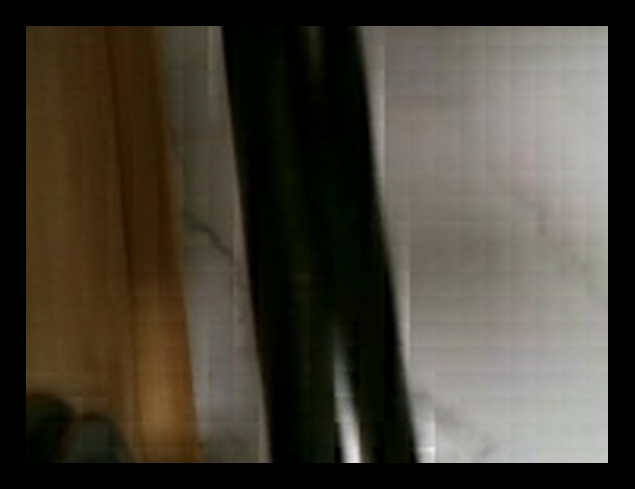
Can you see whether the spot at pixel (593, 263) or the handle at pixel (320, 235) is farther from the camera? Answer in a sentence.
That's the spot at pixel (593, 263).
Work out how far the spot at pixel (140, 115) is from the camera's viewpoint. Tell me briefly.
21.4 cm from the camera.
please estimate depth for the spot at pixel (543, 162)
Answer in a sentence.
It's about 22.4 cm away.
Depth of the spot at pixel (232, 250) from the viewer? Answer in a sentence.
The camera is 22.5 cm from the spot at pixel (232, 250).
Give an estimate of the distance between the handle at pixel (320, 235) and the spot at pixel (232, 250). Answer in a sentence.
They're about 9.0 cm apart.
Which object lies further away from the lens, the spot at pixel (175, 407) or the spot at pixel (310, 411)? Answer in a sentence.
The spot at pixel (175, 407) is farther.
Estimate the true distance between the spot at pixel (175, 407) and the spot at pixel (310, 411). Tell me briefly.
Estimated: 8.2 cm.
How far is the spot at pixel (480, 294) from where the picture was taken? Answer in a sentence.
Its depth is about 22.3 cm.
